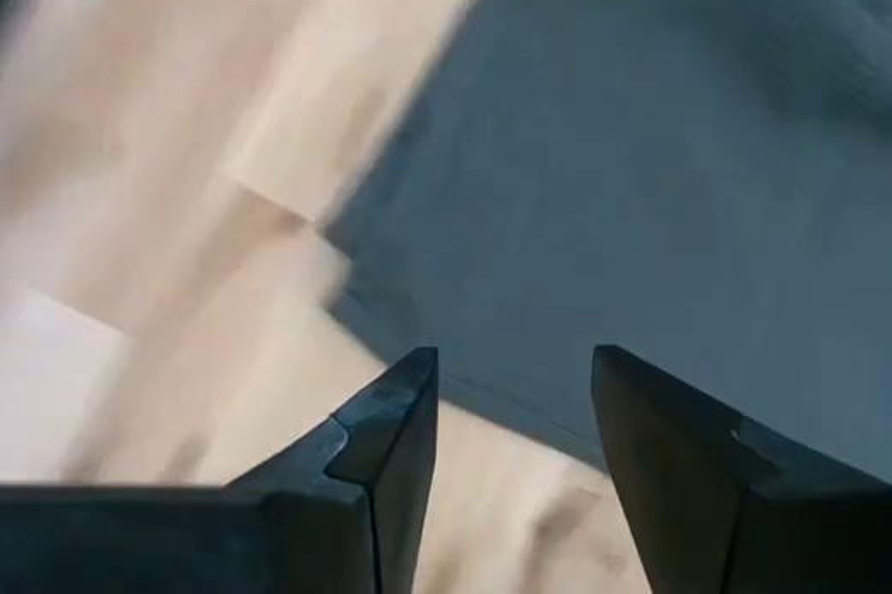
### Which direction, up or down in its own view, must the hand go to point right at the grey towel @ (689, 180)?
up

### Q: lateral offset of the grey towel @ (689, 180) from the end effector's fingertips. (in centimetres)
right by 8.0

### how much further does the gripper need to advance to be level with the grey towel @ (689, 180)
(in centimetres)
12.7

